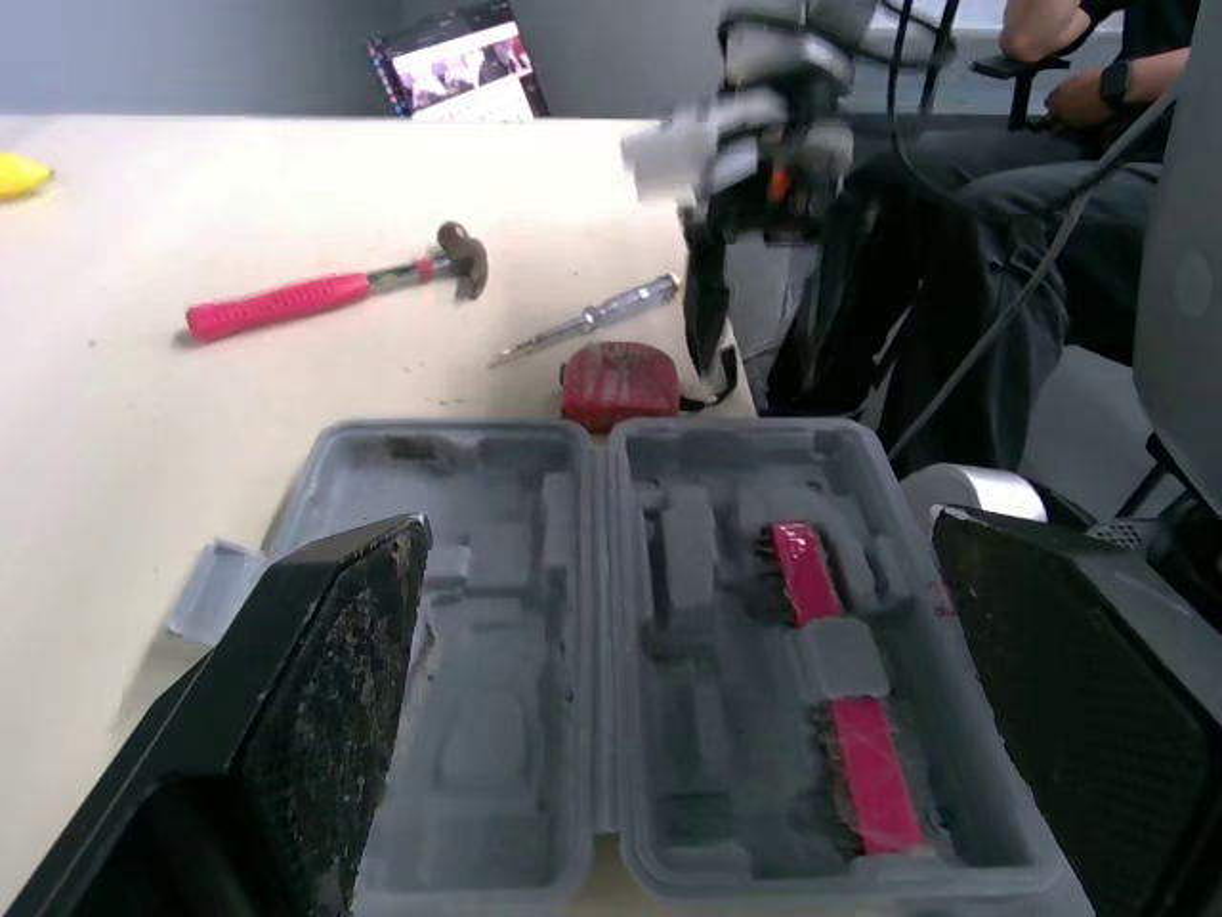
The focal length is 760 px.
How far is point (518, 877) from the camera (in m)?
0.202
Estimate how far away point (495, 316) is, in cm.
43.2
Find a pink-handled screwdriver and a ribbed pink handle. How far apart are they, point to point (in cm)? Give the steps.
Pink-handled screwdriver: pixel (461, 258), depth ~ 46.0 cm
Ribbed pink handle: pixel (210, 319), depth ~ 40.2 cm
Difference across the image ~ 13.2 cm
Depth difference = 46.0 - 40.2 = 5.8 cm
Distance = sqrt(difference across the image**2 + depth difference**2) = sqrt(13.2**2 + 5.8**2) = 14.4 cm
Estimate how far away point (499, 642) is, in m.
0.259
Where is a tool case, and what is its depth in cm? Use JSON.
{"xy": [600, 688], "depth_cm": 23.8}
